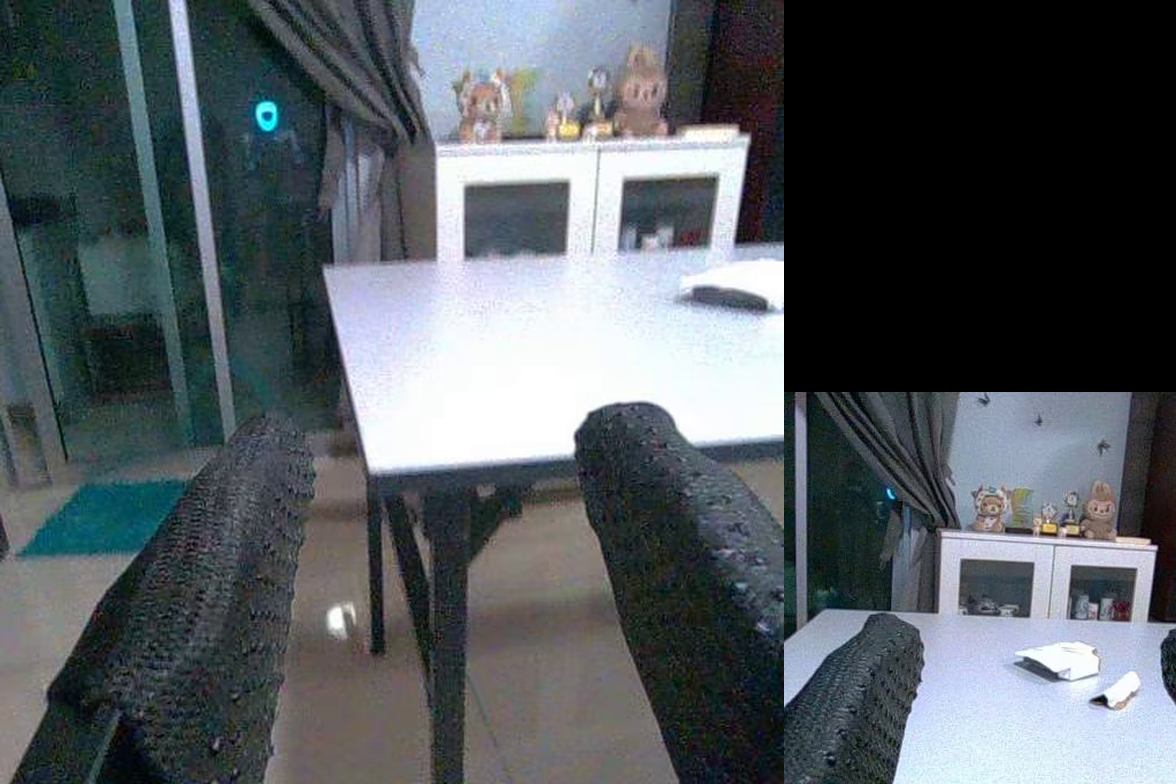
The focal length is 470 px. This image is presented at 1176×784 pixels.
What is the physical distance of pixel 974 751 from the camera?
495 millimetres

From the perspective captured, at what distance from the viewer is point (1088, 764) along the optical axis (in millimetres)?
474

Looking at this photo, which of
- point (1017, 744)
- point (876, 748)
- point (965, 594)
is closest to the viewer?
point (876, 748)

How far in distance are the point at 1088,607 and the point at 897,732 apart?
58.89 inches

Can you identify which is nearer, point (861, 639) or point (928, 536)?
point (861, 639)

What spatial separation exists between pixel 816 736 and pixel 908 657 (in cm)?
3.8

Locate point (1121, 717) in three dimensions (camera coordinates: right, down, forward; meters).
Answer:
(0.182, 0.167, 0.583)

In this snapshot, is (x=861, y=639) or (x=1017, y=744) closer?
(x=861, y=639)

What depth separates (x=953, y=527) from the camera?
170.3cm

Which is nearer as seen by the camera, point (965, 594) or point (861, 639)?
point (861, 639)

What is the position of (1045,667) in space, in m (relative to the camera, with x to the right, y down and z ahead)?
(0.103, 0.125, 0.723)

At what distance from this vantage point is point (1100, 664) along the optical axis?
31.15 inches

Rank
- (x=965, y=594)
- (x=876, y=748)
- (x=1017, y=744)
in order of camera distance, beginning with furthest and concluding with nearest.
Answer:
1. (x=965, y=594)
2. (x=1017, y=744)
3. (x=876, y=748)

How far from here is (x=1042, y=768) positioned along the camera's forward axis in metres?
0.466

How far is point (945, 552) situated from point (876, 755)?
1.337m

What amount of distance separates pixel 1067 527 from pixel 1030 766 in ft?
4.275

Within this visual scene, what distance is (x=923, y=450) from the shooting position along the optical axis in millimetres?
1600

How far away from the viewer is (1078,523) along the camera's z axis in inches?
68.15

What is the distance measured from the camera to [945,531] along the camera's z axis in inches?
55.97

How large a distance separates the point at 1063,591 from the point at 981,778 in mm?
1075

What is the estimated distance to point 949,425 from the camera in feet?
5.336

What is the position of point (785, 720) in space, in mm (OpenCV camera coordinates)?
(-27, 19, 68)
